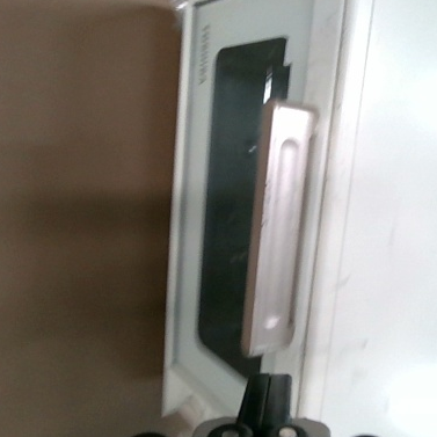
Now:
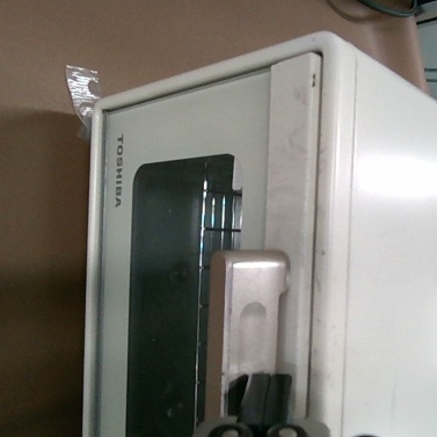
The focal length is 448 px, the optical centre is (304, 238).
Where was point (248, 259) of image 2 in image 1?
[290, 107]
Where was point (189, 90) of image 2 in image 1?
out of view
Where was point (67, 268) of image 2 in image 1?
[164, 134]
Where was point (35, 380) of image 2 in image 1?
[140, 215]
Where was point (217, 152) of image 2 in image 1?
[276, 35]
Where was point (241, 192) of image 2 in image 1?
[291, 66]
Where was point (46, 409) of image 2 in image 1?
[147, 238]
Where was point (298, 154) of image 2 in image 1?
[330, 33]
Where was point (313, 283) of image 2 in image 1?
[333, 131]
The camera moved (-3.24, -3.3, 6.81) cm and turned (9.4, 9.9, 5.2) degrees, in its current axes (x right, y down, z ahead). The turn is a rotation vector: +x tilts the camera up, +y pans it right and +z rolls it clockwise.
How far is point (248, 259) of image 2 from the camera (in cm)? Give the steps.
Same point in image 1: (290, 107)
Lens distortion: small
Corrected for the turn = (290, 107) rotated by (-9.4, -9.9, -5.2) degrees = (205, 187)
Shift in y = 187 - 259 = -72 px
Pixels from centre = 187 - 238 = -51 px
Depth = (focal length · move down - pixels from centre · move ahead) / shift = (448 · (-3.3) - (-51) · 6.81) / (-72) = (-1478.4 - (-347.31)) / (-72) = -1131.09 / (-72) = 15.7 cm
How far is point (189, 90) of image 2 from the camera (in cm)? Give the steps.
Same point in image 1: out of view, so can't triangulate
Depth by eye ≈ 22.0 cm
